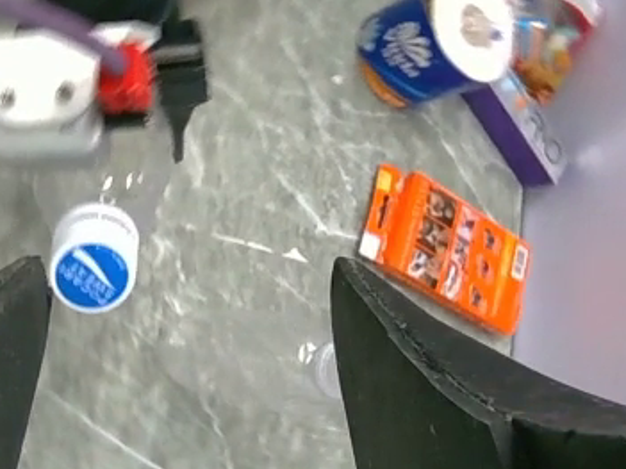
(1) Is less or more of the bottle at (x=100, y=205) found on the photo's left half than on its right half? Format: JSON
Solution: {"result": "more"}
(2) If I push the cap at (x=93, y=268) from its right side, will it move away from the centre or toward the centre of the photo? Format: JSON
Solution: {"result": "away from the centre"}
